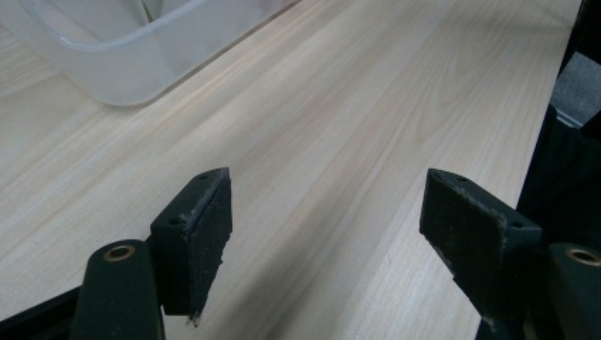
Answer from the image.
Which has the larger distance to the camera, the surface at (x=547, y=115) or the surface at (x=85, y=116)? The surface at (x=547, y=115) is further away.
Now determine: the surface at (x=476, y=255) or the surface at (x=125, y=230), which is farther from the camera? My answer is the surface at (x=125, y=230).
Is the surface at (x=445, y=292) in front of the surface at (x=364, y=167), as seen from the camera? Yep
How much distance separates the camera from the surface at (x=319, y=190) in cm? Close to 16.9 cm.
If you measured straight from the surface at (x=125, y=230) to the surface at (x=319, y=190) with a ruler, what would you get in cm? Best guess: 9.7 cm.
